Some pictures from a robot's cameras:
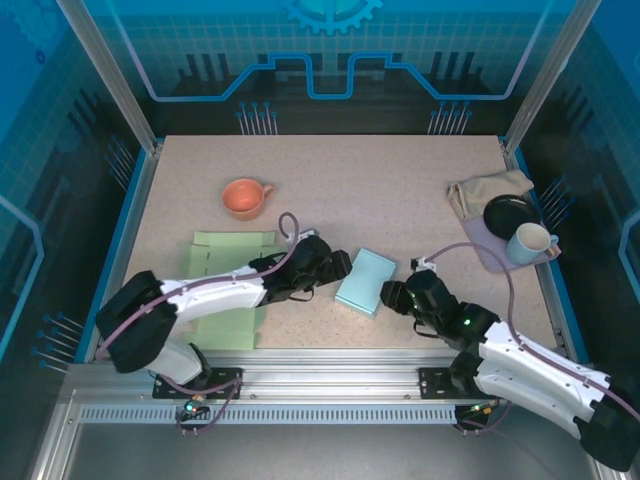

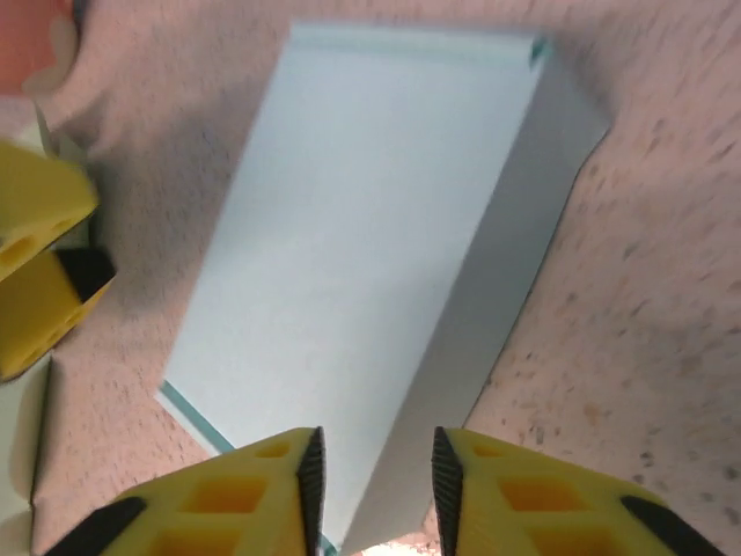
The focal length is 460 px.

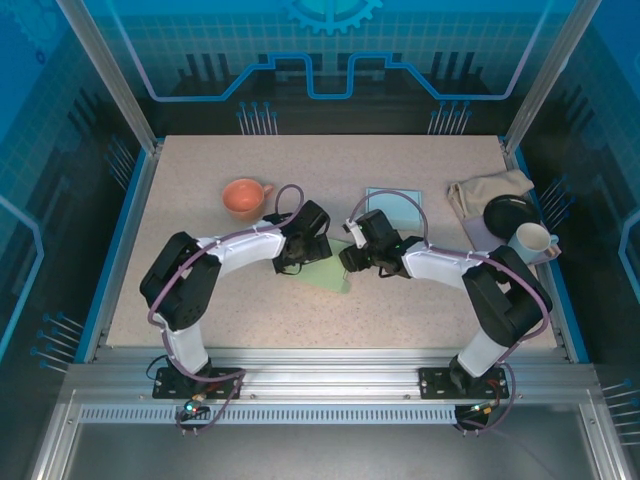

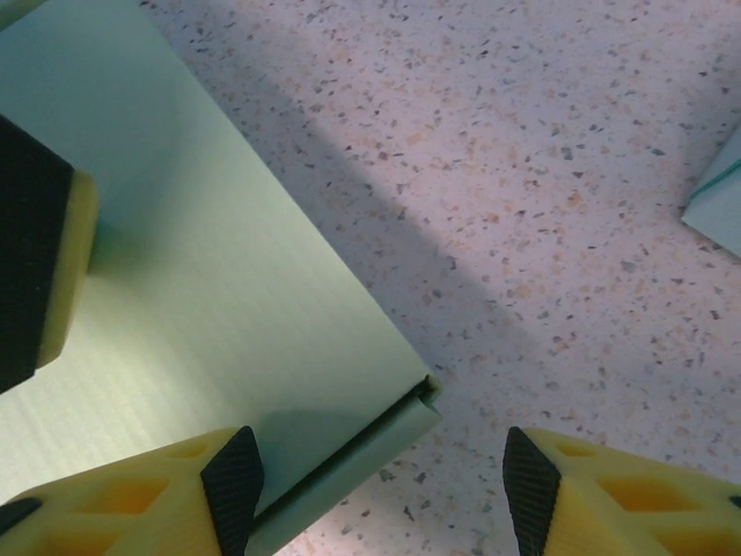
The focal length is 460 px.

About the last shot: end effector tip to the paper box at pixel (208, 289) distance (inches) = 2.0
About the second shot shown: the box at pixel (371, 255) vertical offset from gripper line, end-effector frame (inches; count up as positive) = 0.8
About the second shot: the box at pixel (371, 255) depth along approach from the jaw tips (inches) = 2.1
